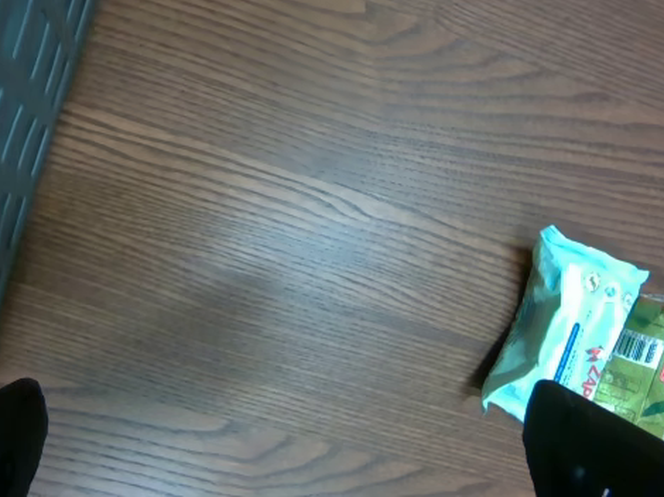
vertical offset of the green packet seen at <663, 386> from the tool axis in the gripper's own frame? down 0.138 metres
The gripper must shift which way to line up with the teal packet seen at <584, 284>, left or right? right
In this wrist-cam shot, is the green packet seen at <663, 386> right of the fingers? yes
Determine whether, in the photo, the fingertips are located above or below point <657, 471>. above
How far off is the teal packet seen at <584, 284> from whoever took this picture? roughly 0.281 metres
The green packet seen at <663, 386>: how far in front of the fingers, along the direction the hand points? roughly 0.152 metres
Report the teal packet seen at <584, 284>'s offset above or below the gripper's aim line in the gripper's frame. down 0.074 metres
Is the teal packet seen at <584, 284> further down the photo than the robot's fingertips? no
